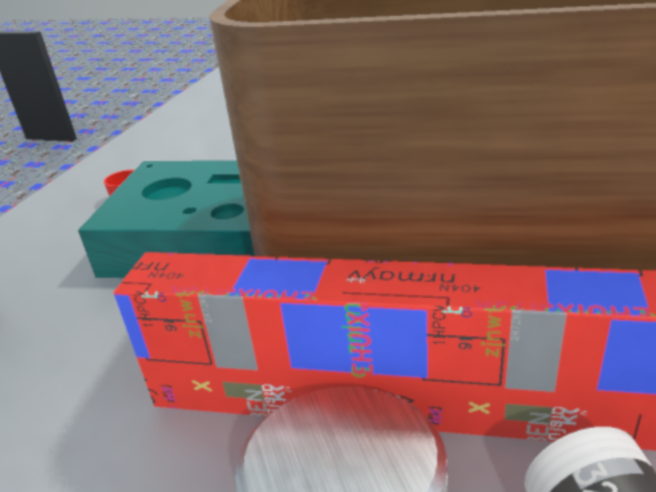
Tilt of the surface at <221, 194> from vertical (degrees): 90°
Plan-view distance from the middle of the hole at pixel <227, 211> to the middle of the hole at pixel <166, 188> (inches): 2.6 in
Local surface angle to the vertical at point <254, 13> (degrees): 0°
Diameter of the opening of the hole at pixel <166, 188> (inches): 1.4 in
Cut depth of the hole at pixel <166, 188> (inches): 0.3 in
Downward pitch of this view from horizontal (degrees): 31°
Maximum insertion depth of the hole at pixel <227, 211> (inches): 0.2 in
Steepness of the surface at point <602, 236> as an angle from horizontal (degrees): 90°
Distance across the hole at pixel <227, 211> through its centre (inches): 0.9 in
